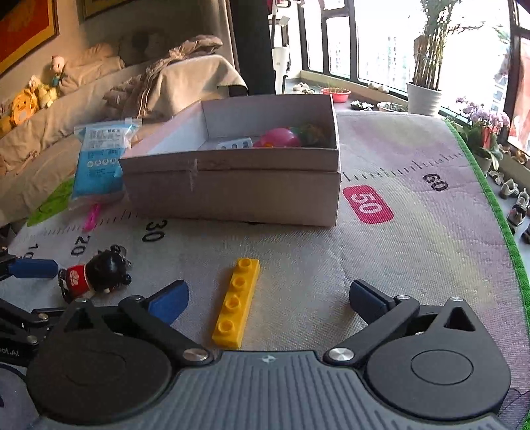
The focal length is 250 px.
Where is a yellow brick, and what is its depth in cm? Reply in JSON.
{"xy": [237, 303], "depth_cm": 14.3}
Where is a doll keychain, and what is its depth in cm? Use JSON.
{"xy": [98, 275], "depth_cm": 14.9}
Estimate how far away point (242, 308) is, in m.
0.139
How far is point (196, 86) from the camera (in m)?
0.781
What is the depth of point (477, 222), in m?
0.172
